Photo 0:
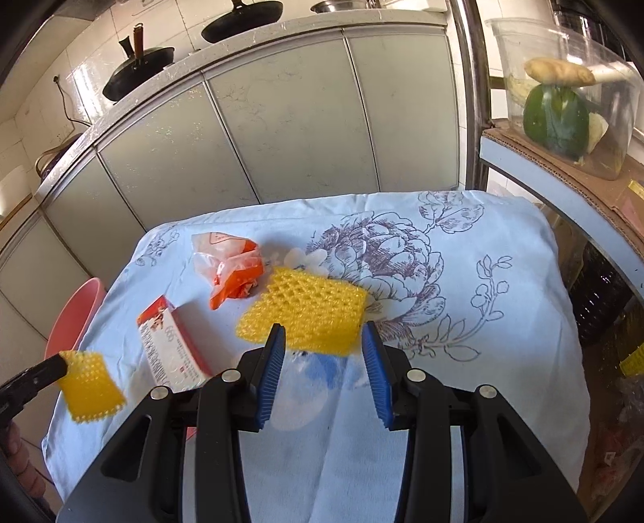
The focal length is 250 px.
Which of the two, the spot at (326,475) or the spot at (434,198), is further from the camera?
the spot at (434,198)
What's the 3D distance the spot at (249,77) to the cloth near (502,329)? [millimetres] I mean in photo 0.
716 mm
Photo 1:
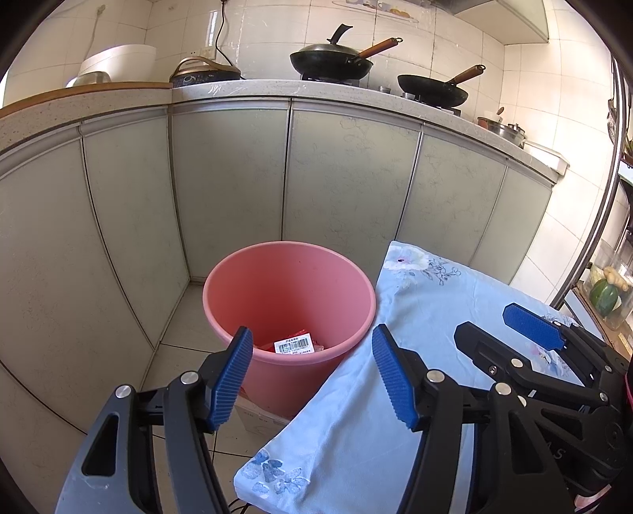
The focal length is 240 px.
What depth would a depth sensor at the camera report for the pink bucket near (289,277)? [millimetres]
423 mm
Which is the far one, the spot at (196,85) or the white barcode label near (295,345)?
the spot at (196,85)
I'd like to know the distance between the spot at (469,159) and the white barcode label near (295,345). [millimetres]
814 mm
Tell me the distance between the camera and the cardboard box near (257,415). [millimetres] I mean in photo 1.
417 mm
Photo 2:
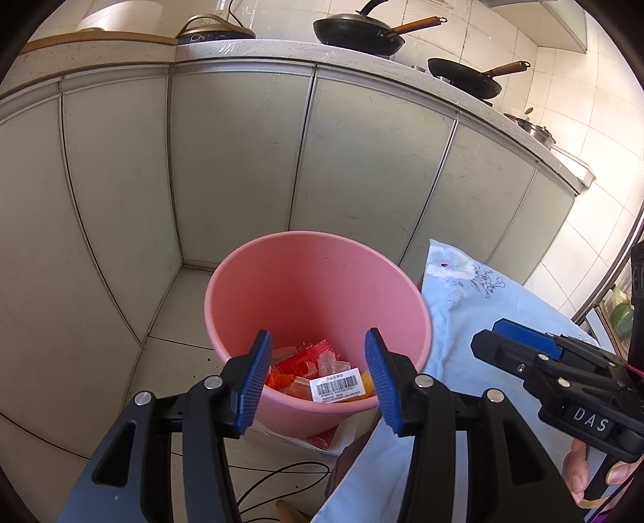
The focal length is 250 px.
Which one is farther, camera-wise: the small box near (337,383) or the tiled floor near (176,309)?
the tiled floor
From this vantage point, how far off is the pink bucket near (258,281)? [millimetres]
297 mm
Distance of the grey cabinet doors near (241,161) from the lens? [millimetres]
596 mm
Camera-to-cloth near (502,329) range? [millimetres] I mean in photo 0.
120 mm
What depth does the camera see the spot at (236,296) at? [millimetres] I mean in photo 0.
196 mm
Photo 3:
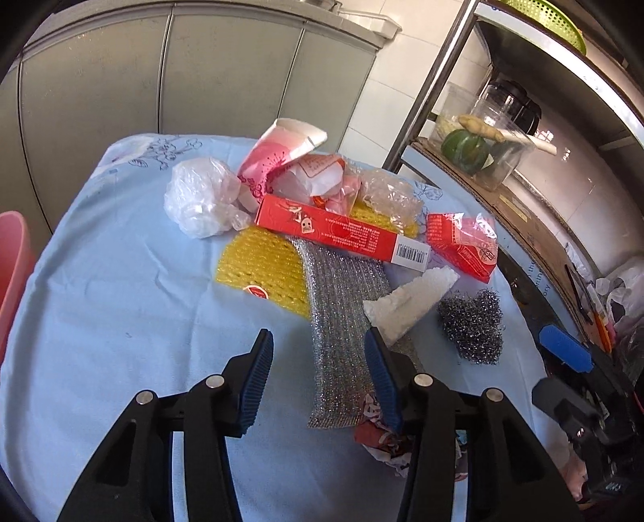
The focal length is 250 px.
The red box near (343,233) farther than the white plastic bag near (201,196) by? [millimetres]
30 mm
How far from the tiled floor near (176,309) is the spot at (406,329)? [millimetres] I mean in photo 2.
724 mm
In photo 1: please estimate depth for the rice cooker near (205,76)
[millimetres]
580 mm
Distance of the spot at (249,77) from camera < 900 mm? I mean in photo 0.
yes
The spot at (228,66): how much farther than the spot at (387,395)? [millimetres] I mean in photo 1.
420 mm
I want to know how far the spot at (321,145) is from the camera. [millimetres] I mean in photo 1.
646 mm
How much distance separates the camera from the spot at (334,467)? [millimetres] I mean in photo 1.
147 mm
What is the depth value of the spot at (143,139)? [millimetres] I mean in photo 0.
496 mm
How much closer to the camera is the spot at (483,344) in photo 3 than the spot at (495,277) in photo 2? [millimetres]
169 mm
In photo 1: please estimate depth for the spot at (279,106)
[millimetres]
569 mm
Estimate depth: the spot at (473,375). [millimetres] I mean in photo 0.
112 mm
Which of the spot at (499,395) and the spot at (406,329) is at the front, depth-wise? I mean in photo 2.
the spot at (499,395)
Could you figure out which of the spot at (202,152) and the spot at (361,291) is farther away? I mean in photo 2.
the spot at (202,152)
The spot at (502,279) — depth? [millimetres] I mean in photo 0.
138 mm
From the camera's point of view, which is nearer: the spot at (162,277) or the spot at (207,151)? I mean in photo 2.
the spot at (207,151)
